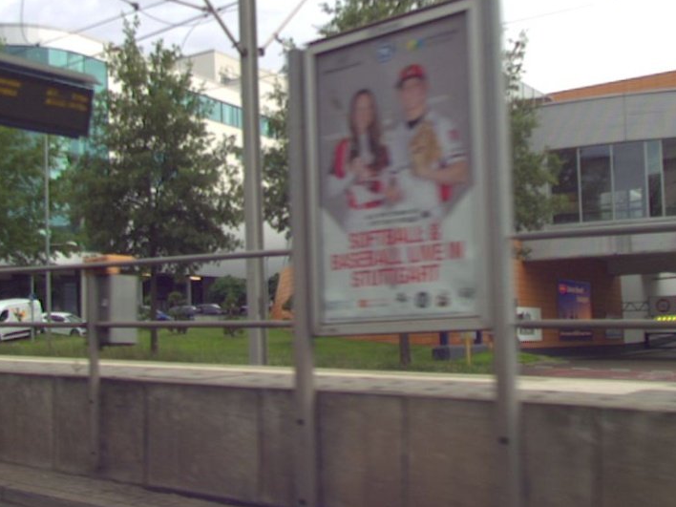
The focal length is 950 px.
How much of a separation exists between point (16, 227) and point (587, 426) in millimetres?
44545

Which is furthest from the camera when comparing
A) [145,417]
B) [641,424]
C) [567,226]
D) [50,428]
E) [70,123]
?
[70,123]

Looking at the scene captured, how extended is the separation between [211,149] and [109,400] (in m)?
33.8

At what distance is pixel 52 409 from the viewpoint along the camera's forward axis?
25.9 ft

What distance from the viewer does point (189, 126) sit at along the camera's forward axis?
36.0 meters

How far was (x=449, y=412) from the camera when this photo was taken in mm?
5525

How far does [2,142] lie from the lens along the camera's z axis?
4346cm

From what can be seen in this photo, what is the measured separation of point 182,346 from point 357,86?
43287mm

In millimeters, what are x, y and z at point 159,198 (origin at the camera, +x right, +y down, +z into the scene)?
(-6811, -2022, 36021)

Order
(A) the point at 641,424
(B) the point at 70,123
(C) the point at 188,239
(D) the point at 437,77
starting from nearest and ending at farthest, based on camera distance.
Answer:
(A) the point at 641,424
(D) the point at 437,77
(B) the point at 70,123
(C) the point at 188,239

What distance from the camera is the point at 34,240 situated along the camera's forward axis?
45.8 metres

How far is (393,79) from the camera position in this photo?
5850 millimetres

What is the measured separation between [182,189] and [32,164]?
1266 cm

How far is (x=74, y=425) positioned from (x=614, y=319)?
183 inches

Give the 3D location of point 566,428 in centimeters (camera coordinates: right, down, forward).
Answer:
(120, 90, 507)

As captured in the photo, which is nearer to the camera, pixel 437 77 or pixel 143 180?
pixel 437 77

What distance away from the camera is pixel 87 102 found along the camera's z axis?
10.5 metres

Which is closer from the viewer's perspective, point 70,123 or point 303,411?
point 303,411

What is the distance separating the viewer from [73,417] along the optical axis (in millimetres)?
7683

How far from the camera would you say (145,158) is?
1513 inches

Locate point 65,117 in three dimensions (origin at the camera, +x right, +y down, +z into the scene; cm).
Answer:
(-299, -144, 1034)

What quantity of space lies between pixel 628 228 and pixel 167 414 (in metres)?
3.68

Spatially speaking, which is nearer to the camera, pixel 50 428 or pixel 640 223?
pixel 640 223
